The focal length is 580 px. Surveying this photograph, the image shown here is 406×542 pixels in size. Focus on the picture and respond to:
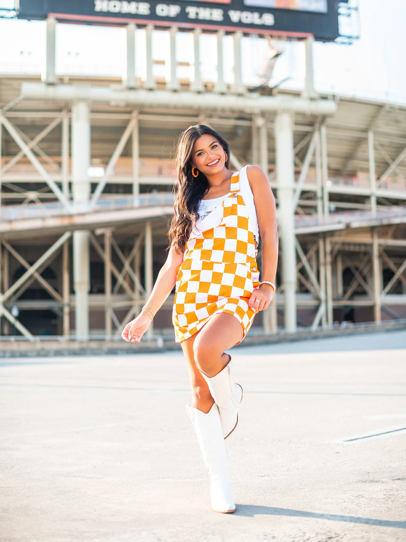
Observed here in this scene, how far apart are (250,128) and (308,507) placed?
119 ft

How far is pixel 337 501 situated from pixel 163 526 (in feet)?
2.71

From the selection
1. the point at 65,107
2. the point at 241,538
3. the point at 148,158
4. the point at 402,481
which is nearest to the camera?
the point at 241,538

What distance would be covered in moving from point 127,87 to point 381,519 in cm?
3141

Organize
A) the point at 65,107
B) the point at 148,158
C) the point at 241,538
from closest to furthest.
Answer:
the point at 241,538
the point at 65,107
the point at 148,158

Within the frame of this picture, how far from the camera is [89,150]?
33.6 meters

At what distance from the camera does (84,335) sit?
31.0m

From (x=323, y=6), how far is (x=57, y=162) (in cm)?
1883

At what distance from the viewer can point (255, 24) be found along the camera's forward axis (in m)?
33.0

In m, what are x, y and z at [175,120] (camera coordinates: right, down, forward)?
(-1.68, -9.07, 34.84)

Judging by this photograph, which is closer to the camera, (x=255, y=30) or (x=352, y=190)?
(x=255, y=30)

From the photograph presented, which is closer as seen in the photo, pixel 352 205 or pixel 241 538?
pixel 241 538

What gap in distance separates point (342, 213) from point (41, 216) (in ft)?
62.5

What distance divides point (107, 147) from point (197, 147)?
36.0 metres

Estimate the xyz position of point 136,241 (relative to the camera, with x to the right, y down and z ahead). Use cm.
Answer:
(-397, -177, 3475)

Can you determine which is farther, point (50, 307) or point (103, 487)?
point (50, 307)

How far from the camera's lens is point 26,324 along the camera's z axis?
1625 inches

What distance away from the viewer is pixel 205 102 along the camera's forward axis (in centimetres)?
3203

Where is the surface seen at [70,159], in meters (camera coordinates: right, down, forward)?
(-8.38, -7.03, 36.53)

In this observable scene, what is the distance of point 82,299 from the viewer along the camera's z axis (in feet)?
103

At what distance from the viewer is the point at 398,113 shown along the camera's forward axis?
41.1 meters

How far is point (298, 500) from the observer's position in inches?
107

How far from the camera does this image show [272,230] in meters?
3.01
